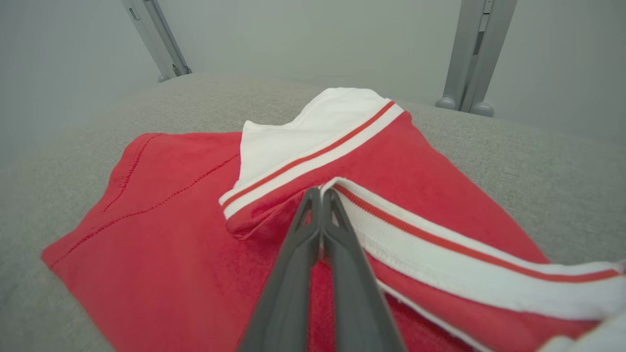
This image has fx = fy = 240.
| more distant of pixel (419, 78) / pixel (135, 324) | pixel (419, 78) |
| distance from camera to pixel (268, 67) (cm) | 71.2 |
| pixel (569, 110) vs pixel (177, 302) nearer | pixel (177, 302) |
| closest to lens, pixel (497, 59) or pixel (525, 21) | pixel (525, 21) |
